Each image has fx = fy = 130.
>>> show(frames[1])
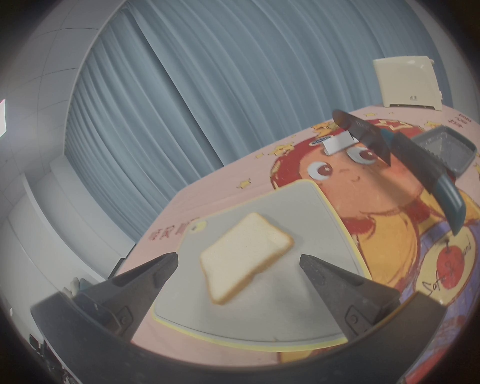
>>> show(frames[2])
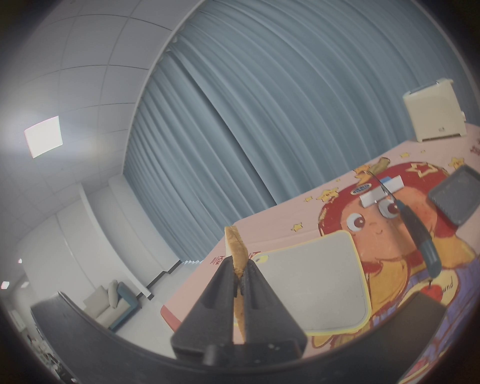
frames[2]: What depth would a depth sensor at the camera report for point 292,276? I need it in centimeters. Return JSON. {"value_cm": 21.1}
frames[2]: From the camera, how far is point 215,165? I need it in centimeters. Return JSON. {"value_cm": 128.8}
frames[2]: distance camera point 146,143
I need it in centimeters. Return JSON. {"value_cm": 175.1}
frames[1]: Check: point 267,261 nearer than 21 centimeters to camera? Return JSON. {"value": true}
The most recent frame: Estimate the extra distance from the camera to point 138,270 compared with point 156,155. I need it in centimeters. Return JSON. {"value_cm": 65.8}
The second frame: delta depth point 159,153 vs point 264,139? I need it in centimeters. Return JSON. {"value_cm": 68.9}
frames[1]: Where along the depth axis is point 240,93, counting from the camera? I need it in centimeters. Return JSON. {"value_cm": 76.1}
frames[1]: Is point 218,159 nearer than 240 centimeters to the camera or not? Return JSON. {"value": true}
